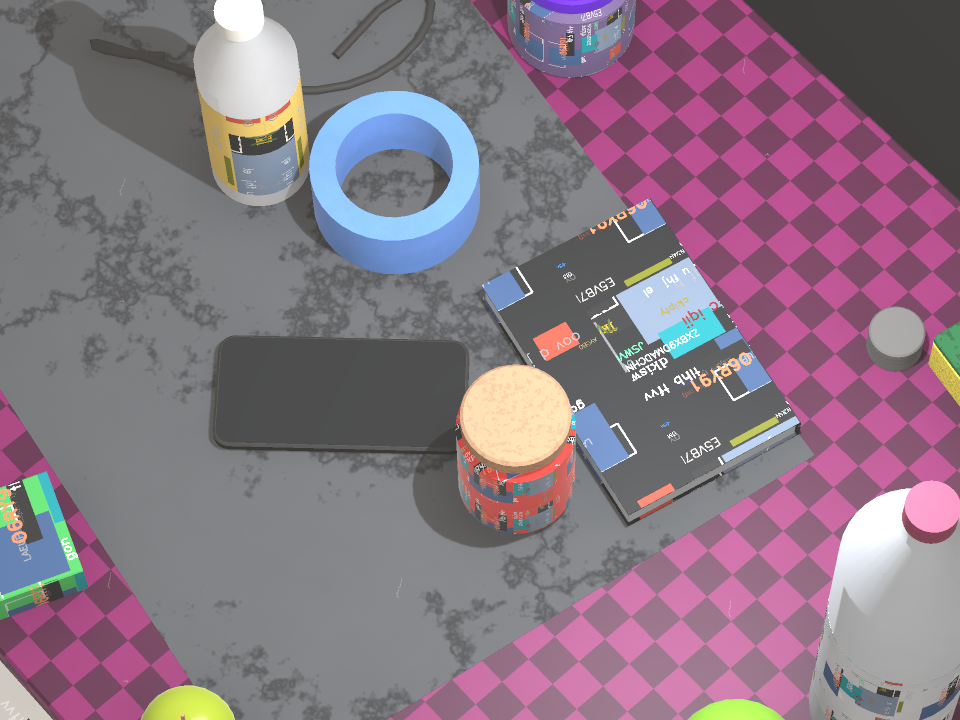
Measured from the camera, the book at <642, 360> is 2.2 meters away.
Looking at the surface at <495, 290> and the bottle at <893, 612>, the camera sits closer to the bottle at <893, 612>.
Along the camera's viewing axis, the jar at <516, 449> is 2.1 meters out.
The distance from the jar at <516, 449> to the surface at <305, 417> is 0.2 meters.
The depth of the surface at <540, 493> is 2.1 meters.
